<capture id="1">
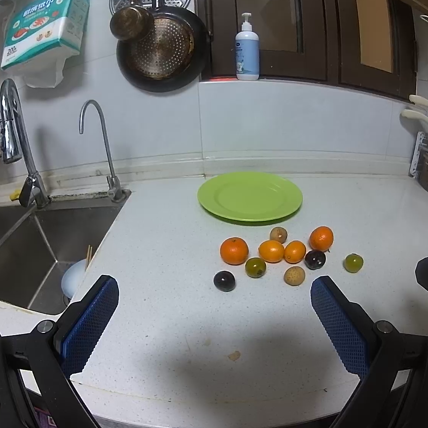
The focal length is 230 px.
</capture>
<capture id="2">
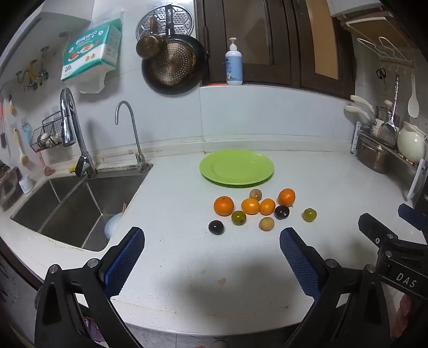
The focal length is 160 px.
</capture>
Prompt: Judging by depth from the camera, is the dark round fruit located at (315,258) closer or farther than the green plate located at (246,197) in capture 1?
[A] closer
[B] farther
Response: A

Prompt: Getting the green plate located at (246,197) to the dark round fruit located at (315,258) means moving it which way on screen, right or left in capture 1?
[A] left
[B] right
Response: B

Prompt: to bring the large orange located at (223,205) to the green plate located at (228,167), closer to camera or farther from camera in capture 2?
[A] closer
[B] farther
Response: B

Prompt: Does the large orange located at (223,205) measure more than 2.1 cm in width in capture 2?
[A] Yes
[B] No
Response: A

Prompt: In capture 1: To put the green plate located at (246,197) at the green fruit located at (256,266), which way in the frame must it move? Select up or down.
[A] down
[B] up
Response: A

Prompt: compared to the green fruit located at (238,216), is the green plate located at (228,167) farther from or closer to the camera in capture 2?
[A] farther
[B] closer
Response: A

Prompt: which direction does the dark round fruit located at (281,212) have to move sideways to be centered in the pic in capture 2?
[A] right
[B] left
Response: B

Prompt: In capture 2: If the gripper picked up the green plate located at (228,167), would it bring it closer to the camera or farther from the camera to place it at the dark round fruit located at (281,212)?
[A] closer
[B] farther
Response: A

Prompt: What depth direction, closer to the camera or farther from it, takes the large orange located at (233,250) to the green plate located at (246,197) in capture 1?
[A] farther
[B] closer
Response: A

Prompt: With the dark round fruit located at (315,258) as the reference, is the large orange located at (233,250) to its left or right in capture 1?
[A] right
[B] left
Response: B

